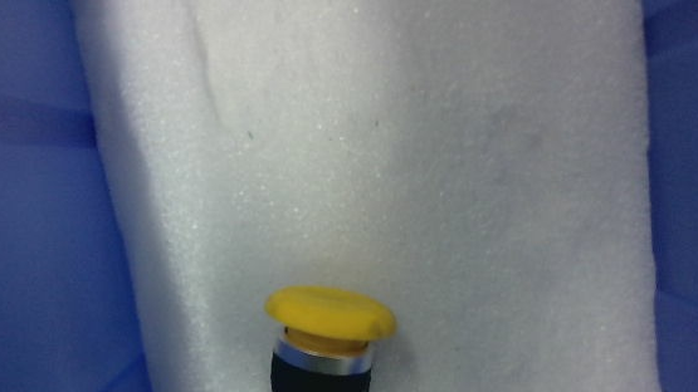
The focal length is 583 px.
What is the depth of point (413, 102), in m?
0.18
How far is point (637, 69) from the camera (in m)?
0.17
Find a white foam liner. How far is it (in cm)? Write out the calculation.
Location: (473, 211)
Edge pixels: (131, 270), (650, 239)
Span in the image = √((650 − 131)² + (270 − 239)²) = 520 px
Real span ≈ 16.7 cm
Distance = focal length × real span ÷ span in the image = 583 × 16.7 ÷ 520 = 18.7 cm
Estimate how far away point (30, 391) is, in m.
0.14
